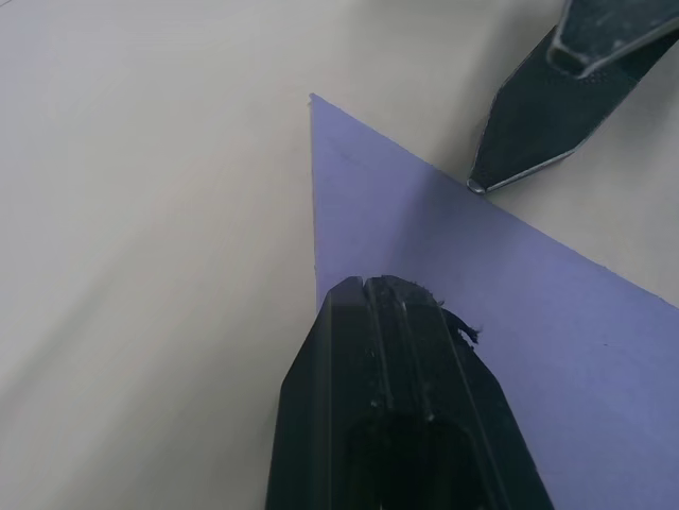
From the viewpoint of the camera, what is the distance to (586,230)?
0.10 meters

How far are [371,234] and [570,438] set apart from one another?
0.198ft

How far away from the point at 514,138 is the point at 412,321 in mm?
57

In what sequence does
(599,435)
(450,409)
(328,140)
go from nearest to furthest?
(450,409)
(599,435)
(328,140)

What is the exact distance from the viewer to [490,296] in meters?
0.10

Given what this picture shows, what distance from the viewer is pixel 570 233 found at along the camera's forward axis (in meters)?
0.10

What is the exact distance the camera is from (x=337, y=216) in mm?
103

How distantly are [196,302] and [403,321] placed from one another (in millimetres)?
58

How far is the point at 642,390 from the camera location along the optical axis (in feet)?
0.28

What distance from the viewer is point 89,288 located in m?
0.11

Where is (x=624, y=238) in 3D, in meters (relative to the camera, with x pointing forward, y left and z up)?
(0.100, -0.069, 0.004)

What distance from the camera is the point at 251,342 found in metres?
0.10

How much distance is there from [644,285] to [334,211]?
0.245 ft

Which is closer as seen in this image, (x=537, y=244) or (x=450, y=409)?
(x=450, y=409)

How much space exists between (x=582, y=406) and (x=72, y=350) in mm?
119

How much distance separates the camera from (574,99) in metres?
0.09

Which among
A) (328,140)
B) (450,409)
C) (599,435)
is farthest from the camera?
(328,140)

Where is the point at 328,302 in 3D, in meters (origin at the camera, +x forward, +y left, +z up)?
(0.075, 0.002, -0.009)

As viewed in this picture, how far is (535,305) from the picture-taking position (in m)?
0.10

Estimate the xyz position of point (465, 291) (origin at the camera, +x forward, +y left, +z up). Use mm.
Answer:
(100, -30, -9)

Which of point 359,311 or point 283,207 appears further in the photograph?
point 283,207

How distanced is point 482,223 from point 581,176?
0.03 m

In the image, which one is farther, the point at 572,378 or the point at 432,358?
the point at 572,378
